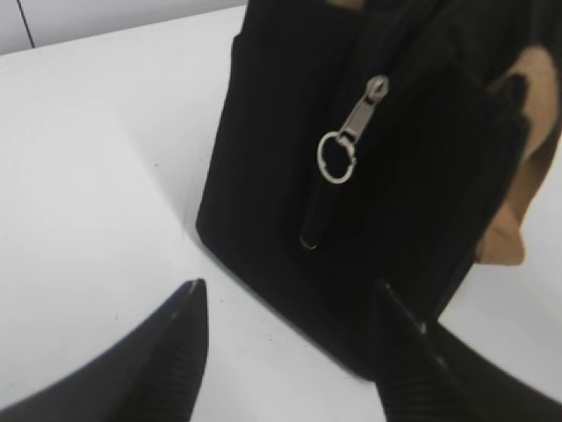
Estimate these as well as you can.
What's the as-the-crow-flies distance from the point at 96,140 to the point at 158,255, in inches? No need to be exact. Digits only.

3

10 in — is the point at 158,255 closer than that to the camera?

yes

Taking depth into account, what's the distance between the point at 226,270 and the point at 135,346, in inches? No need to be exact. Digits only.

5

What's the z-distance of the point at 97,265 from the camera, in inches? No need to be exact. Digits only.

8

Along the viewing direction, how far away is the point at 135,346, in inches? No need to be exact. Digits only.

3

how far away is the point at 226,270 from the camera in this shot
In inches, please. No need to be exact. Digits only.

9

